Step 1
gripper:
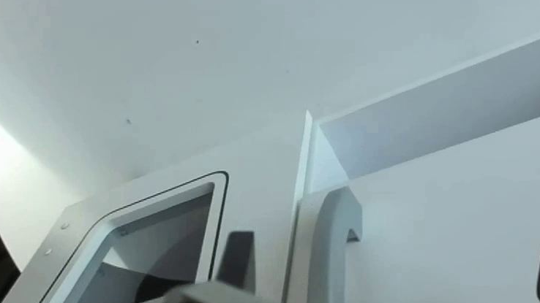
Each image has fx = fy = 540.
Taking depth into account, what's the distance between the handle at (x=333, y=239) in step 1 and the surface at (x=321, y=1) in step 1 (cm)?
25.2cm
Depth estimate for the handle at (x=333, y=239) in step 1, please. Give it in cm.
23.0cm
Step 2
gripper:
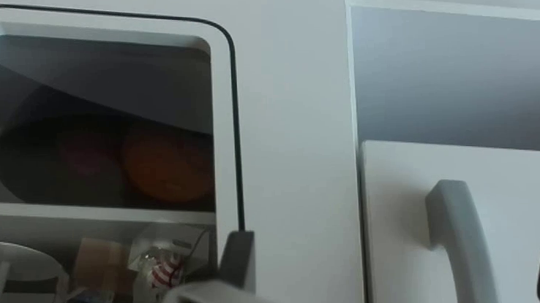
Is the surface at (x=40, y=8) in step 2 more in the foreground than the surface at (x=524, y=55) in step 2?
yes
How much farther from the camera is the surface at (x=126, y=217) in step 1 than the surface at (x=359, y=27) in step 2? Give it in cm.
10.2cm
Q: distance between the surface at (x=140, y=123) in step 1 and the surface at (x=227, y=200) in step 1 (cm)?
19.7cm
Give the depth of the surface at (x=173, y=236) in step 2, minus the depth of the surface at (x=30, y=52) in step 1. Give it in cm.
-24.7cm
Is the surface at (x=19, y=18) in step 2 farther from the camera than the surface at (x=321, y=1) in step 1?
no
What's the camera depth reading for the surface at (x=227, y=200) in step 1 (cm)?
35.9cm
